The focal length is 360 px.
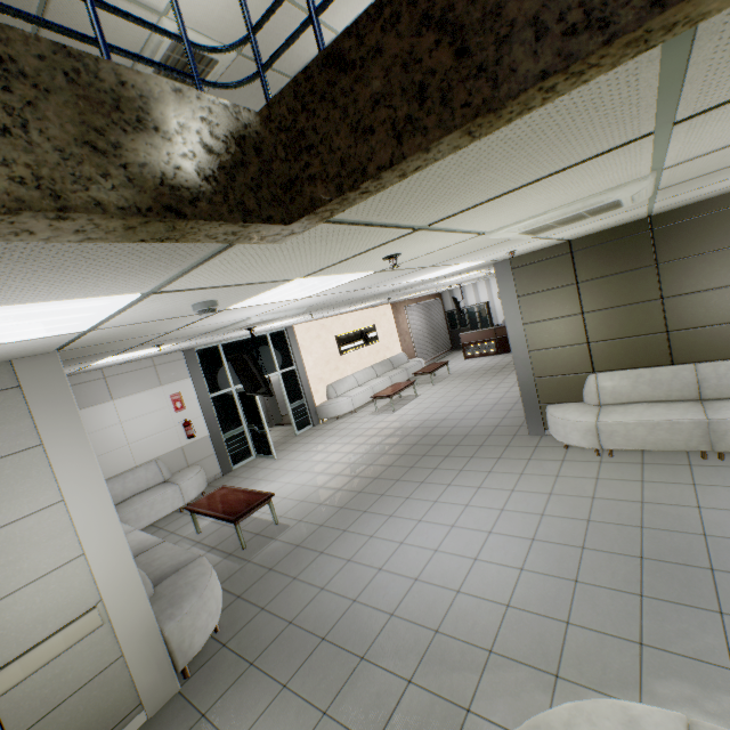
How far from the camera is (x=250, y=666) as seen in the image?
348 centimetres

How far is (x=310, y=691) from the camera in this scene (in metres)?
3.08

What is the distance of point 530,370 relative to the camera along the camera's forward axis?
660 cm

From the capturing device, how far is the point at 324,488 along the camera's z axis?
6.95 m

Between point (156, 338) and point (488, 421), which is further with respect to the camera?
point (488, 421)

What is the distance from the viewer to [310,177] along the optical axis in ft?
3.02

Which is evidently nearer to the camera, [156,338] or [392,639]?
[392,639]

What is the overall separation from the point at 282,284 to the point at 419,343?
1503cm

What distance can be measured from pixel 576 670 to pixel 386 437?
6.32 metres

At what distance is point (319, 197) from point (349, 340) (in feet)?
41.6

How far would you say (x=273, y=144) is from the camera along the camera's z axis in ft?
3.17

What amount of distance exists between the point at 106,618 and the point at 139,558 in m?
1.95

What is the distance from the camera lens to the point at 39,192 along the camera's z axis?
1.94 ft

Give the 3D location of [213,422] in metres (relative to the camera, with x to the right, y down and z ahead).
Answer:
(-3.82, 1.46, 9.23)

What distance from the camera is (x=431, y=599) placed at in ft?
12.2

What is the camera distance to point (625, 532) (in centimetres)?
393

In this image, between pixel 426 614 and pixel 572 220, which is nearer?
pixel 572 220

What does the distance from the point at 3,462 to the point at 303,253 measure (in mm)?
2890

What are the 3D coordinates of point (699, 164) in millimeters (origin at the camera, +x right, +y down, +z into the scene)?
(2021, -1208, 2203)

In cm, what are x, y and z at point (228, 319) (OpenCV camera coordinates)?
(-156, -52, 418)

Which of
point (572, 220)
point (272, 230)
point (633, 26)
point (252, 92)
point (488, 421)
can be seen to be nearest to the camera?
point (633, 26)

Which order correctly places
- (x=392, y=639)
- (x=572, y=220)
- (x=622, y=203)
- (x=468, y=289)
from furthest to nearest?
(x=468, y=289), (x=392, y=639), (x=572, y=220), (x=622, y=203)

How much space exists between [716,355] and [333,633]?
6.11 m
